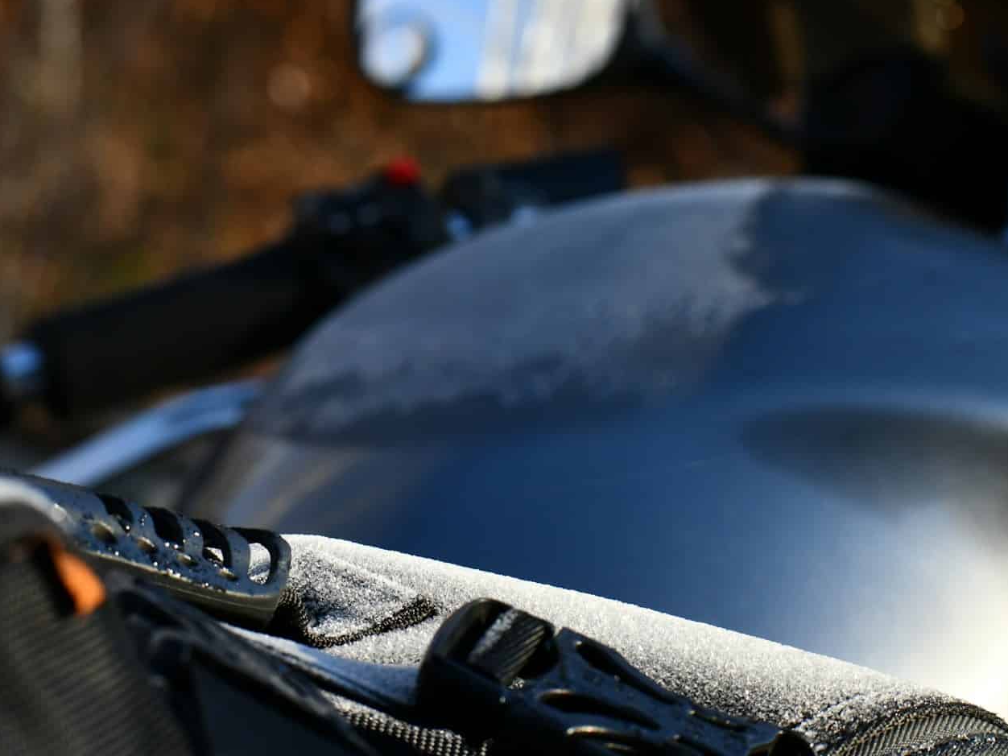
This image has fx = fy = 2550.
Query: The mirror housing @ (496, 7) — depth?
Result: 1210 millimeters
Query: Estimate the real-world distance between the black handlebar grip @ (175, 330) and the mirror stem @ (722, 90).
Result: 317 millimeters
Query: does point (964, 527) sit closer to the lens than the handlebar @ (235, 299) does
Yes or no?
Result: yes
